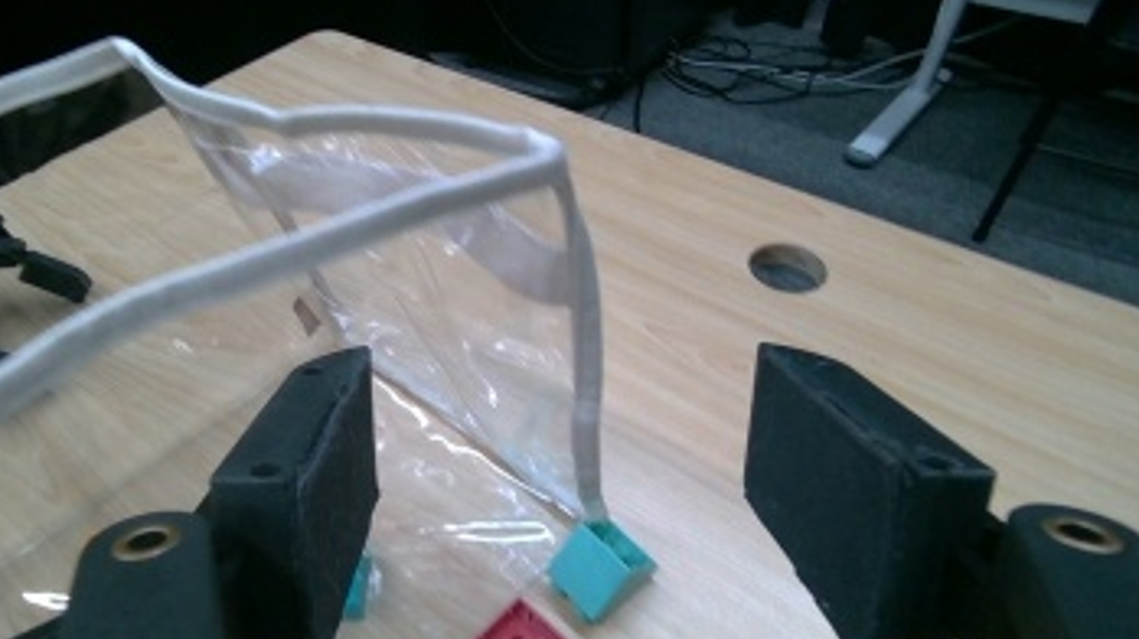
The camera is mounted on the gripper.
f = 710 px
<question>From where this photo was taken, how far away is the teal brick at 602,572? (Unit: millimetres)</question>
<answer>about 301 millimetres</answer>
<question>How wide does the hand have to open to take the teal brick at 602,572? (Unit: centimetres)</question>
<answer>about 4.1 centimetres</answer>
